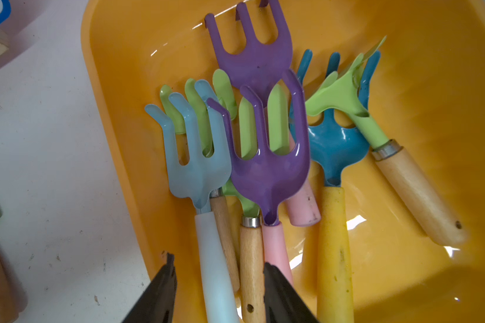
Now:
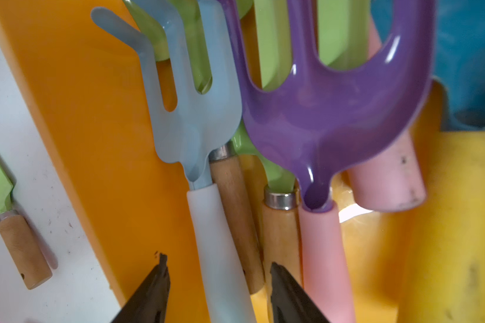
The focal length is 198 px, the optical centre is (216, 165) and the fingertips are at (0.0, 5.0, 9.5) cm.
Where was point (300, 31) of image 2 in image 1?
[261, 135]
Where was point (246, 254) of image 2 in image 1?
[229, 262]
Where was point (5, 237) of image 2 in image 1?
out of view
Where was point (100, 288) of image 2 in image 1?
out of view
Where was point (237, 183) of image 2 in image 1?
[225, 212]
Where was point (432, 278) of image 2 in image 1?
[327, 260]
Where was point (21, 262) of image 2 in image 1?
out of view
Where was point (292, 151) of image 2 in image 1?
[258, 191]
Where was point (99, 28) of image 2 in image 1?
[146, 113]
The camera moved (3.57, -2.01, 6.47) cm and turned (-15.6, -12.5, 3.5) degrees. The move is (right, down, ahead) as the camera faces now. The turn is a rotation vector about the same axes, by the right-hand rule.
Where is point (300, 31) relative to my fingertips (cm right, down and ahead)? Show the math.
Match in image 1: (261, 135)
Lens distortion: small, but non-square pixels can throw off triangulation
Depth: about 7.6 cm
Right of the camera: about 3.2 cm
Down from the camera: about -4.8 cm
Offset = (right, down, depth) - fingertips = (3.2, -4.8, 7.6) - (0.0, 5.0, 9.5) = (3.2, -9.8, -1.9) cm
Would the fingertips close on that exact spot? no
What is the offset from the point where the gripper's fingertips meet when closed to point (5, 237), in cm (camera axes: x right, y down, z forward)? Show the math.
Match in image 1: out of view, so can't triangulate
Depth: about 21.9 cm
Right of the camera: about -23.5 cm
Down from the camera: about 7.5 cm
Offset = (right, down, depth) - fingertips = (-23.5, 7.5, 21.9) - (0.0, 5.0, 9.5) = (-23.5, 2.5, 12.4) cm
Would the fingertips close on that exact spot? no
